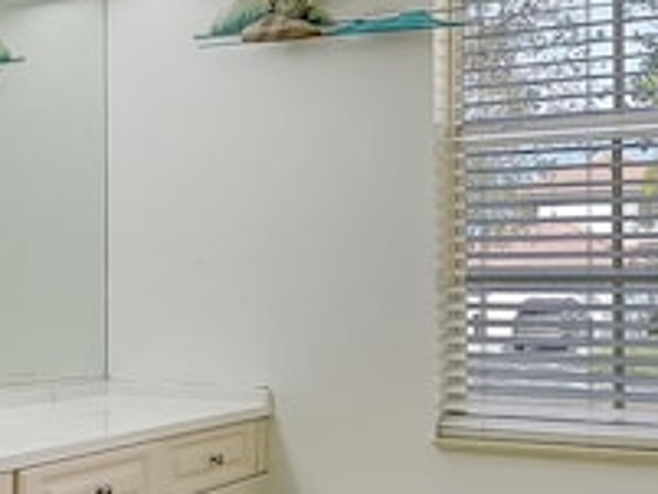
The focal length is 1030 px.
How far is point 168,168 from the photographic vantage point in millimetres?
2852

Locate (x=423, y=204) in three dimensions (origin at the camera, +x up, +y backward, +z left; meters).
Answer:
(0.10, -2.52, -0.23)

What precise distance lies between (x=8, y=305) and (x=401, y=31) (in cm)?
123

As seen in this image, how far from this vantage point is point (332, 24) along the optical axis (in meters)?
2.62

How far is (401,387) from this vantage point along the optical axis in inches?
99.4

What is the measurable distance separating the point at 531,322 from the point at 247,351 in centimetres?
75

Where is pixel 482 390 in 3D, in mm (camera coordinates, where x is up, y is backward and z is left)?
(-352, -2492, -373)

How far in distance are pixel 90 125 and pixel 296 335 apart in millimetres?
861

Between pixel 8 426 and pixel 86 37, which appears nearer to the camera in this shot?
pixel 8 426

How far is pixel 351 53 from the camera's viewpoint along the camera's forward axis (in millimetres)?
2610

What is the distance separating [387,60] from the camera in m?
2.57

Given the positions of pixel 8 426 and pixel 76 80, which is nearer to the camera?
pixel 8 426

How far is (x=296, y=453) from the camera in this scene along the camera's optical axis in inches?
104

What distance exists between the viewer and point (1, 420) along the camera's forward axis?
8.05ft

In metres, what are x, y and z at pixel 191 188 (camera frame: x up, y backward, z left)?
(0.16, -2.82, 0.38)

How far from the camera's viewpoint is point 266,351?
2679 millimetres

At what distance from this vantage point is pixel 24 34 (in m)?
2.81

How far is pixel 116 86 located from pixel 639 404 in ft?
5.43

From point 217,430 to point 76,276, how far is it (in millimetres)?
689

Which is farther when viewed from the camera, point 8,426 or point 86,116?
point 86,116

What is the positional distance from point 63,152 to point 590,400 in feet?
5.09
